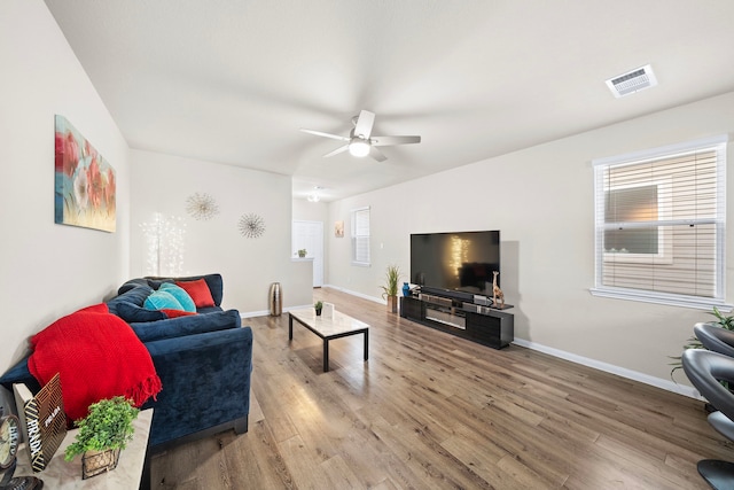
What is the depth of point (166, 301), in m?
2.480
